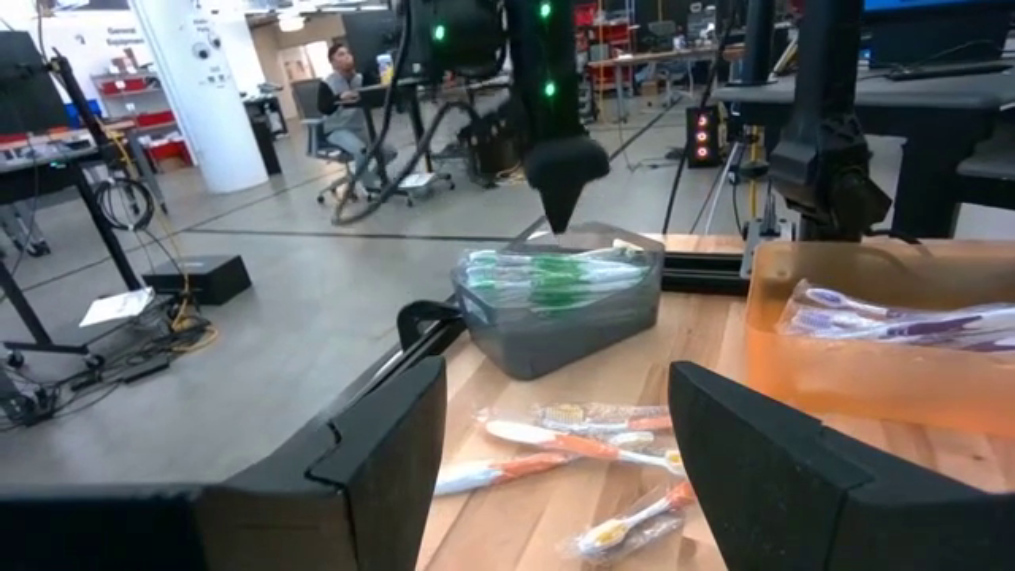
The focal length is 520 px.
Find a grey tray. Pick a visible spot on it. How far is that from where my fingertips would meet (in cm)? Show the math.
Where the fingertips would meet: at (559, 380), depth ≈ 11.0 cm
Grey tray: at (559, 322), depth ≈ 48.4 cm
Forward = object depth − fingertip depth = 48.4 − 11.0 = 37.4 cm
Right of the fingertips ≈ 3.4 cm
Down from the fingertips ≈ 1.1 cm
Distance = √(forward² + right² + down²) = √(37.4² + 3.4² + 1.1²) = 37.6 cm
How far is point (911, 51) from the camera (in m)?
0.822
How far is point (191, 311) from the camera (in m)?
2.829
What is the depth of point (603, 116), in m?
5.675
